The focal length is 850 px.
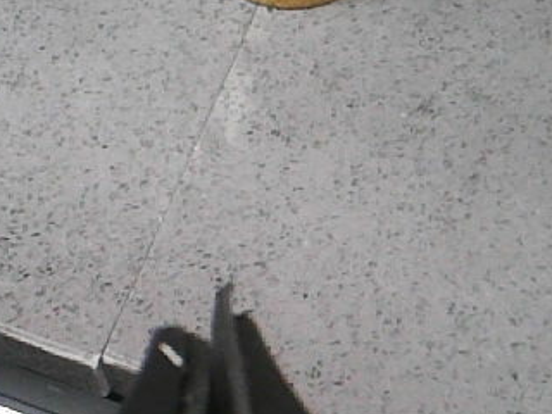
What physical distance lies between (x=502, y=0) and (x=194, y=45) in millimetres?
142

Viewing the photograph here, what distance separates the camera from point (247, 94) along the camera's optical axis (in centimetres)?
35.8

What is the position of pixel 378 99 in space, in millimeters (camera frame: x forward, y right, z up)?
(361, 43, 45)

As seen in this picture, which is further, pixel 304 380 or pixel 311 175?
pixel 311 175

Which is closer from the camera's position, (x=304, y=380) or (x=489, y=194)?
(x=304, y=380)

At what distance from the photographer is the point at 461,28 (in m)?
0.38

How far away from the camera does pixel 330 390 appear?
0.986ft

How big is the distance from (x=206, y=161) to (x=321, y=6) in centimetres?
9.7

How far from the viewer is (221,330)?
0.11 m

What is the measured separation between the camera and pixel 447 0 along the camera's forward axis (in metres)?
0.39

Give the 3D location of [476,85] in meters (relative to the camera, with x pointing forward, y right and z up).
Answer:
(0.369, 0.085, 0.052)

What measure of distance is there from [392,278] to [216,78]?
113 millimetres

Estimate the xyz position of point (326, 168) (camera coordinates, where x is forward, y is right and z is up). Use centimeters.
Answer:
(34.3, 2.0, 1.6)

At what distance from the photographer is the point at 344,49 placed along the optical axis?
0.37 metres

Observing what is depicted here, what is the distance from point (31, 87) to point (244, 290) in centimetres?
12.8

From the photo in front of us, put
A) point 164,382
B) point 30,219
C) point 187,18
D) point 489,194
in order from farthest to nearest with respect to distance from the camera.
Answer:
point 187,18 > point 489,194 > point 30,219 > point 164,382

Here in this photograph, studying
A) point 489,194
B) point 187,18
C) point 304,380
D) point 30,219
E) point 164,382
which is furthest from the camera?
point 187,18

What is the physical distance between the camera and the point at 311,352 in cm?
30.6

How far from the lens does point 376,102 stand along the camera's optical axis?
361mm

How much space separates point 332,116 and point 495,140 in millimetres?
66

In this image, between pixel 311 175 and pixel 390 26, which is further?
pixel 390 26

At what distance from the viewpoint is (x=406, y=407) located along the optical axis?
300 millimetres

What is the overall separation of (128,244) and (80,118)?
0.205 ft
